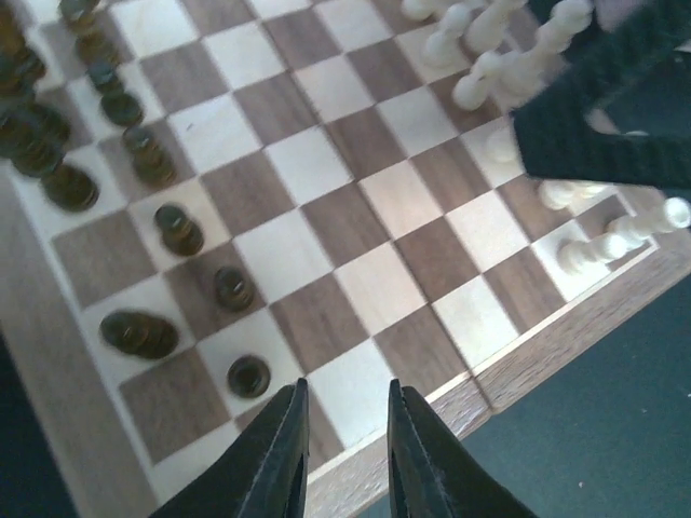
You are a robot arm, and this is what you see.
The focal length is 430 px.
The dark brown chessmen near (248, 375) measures 1.5 centimeters across.
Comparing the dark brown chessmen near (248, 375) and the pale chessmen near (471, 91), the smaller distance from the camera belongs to the dark brown chessmen.
